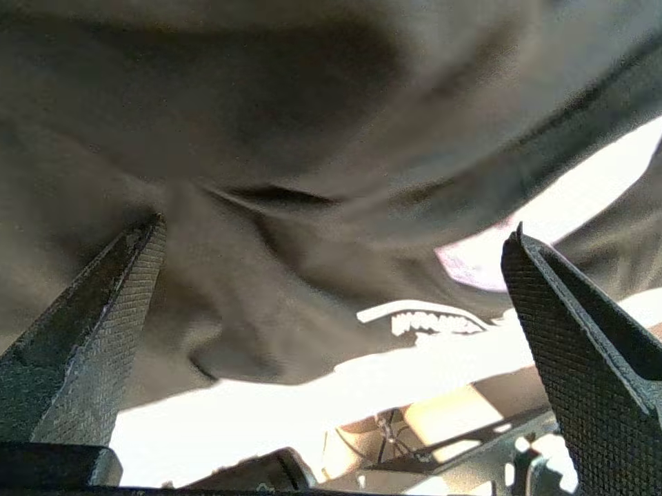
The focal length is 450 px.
Prompt: What's the depth of pixel (x=228, y=176) in this frame?
Response: Approximately 115mm.

Prompt: What's the depth of the garment at (x=65, y=138) in this frame?
Response: Approximately 97mm.

Prompt: What's the depth of pixel (x=9, y=331) in this frame?
Response: Approximately 110mm.

Prompt: What's the depth of pixel (x=330, y=278) in this frame?
Response: Approximately 152mm.

